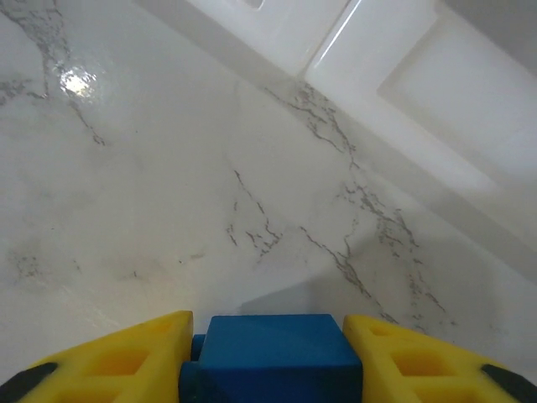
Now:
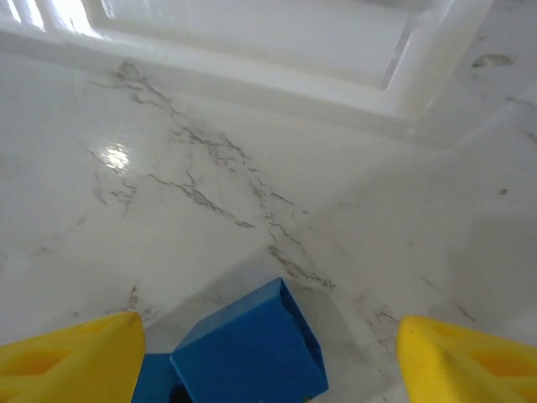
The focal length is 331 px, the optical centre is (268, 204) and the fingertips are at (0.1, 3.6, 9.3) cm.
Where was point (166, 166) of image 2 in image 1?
[324, 224]
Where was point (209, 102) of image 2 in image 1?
[396, 169]
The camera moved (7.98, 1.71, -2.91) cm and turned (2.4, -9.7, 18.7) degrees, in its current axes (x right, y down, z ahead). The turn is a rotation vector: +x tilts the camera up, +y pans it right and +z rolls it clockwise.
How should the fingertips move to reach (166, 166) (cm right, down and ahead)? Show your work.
Same point in image 1: (324, 224)
Lens distortion: small
Without the rotation = (324, 224) rotated by (-2.4, 9.7, -18.7) degrees = (389, 210)
Shift in x = 389 - 166 = 223 px
Pixels from centre = 389 - 268 = 121 px
Depth = (focal length * move right - pixels from centre * move ahead) / shift = (331 * 7.98 - 121 * (-2.91)) / 223 = (2641.38 - (-352.11)) / 223 = 2993.49 / 223 = 13.4 cm
Right of the camera = (x - centre x) * depth / focal length = (166 - 268) * 13.4 / 331 = -4.1 cm
Down from the camera = (y - centre y) * depth / focal length = (166 - 204) * 13.4 / 331 = -1.5 cm
Offset = (right, down, depth) - fingertips = (-4.1, -1.5, 13.4) - (0.1, 3.6, 9.3) = (-4.2, -5.1, 4.1) cm
Between the fingers? no
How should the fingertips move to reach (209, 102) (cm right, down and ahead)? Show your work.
Same point in image 1: (396, 169)
Lens distortion: small
Without the rotation = (396, 169) rotated by (-2.4, 9.7, -18.7) degrees = (446, 129)
Shift in x = 446 - 209 = 237 px
Pixels from centre = 446 - 268 = 178 px
Depth = (focal length * move right - pixels from centre * move ahead) / shift = (331 * 7.98 - 178 * (-2.91)) / 237 = (2641.38 - (-517.98)) / 237 = 3159.36 / 237 = 13.3 cm
Right of the camera = (x - centre x) * depth / focal length = (209 - 268) * 13.3 / 331 = -2.4 cm
Down from the camera = (y - centre y) * depth / focal length = (102 - 204) * 13.3 / 331 = -4.1 cm
Offset = (right, down, depth) - fingertips = (-2.4, -4.1, 13.3) - (0.1, 3.6, 9.3) = (-2.5, -7.7, 4.0) cm
Between the fingers? no
